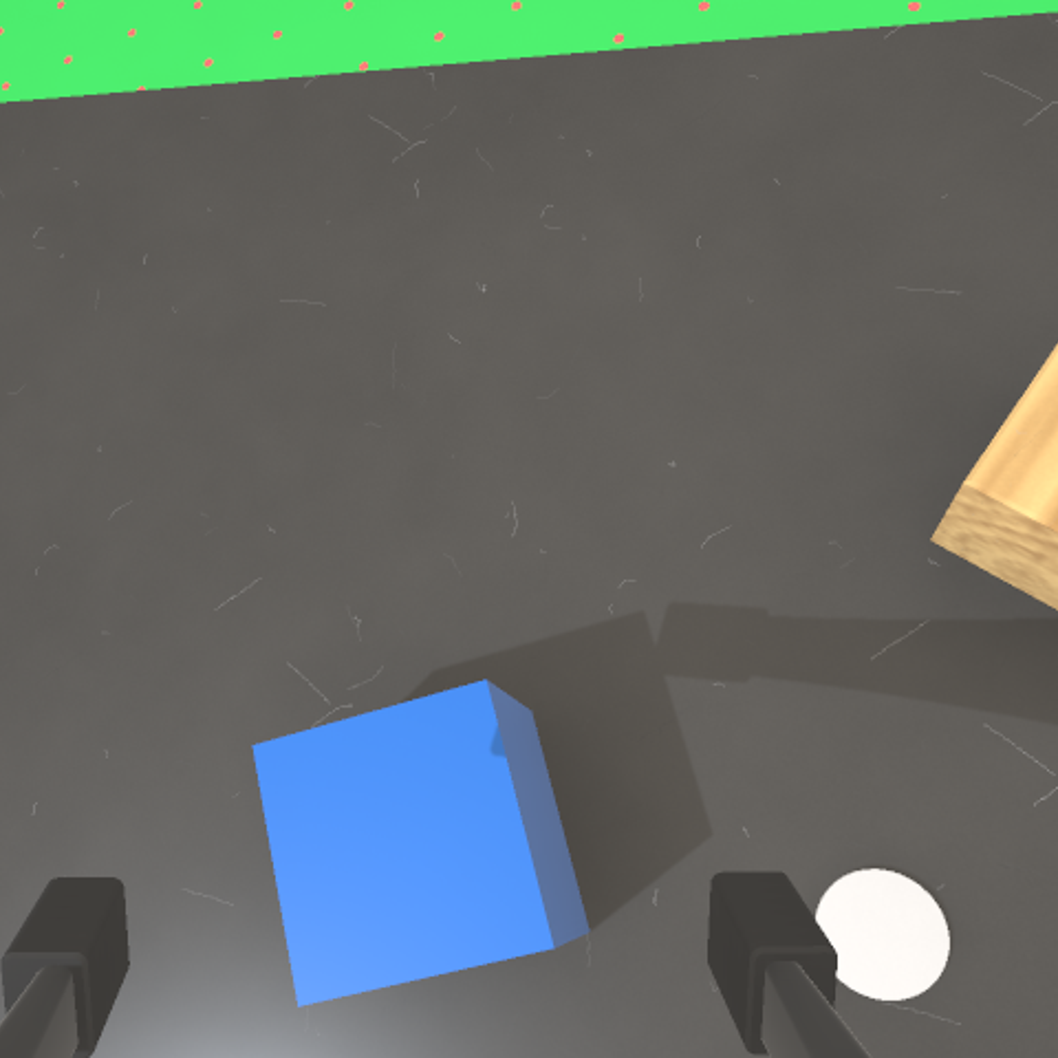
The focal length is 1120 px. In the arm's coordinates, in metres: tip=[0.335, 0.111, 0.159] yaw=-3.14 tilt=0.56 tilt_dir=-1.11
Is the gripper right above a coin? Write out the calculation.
Coin: at (884, 933)
Going straight down, the gripper lands at: (515, 903)
Gap right in the image: about 0.067 m
Gap up in the image: about -0.007 m
Image right, in the arm's axes = (cos(yaw), sin(yaw)) = (cos(-3.14), sin(-3.14)) = (-1.000, -0.002)
Image up, in the arm's axes = (-sin(yaw), cos(yaw)) = (0.002, -1.000)
Move = gap right * image right + gap up * image up = 0.067 * (-1.000, -0.002) + (-0.007) * (0.002, -1.000) = (-0.067, 0.007) m
Target = tip + move = (0.335, 0.111) + (-0.067, 0.007) = (0.268, 0.118) m
Length of the move = sqrt((-0.067)^2 + 0.007^2) = 0.067 m
Lined up (within 0.02 m)? 0.067 >= 0.02, so no
